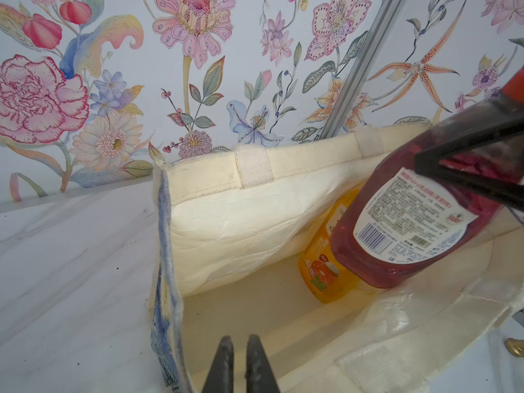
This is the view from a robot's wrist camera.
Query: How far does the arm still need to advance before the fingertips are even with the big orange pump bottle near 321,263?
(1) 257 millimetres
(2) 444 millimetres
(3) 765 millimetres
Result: (1) 257 millimetres
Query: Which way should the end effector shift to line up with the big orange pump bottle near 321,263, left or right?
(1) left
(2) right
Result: (2) right
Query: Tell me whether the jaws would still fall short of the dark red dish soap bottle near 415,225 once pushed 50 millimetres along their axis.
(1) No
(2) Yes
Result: (2) Yes
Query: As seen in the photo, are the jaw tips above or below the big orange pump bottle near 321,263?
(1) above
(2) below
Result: (2) below
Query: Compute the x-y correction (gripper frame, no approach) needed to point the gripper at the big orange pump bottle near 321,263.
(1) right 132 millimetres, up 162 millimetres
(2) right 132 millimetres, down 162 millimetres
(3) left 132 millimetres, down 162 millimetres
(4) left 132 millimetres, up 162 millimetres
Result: (2) right 132 millimetres, down 162 millimetres
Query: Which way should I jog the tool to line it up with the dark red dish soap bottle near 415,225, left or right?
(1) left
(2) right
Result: (2) right
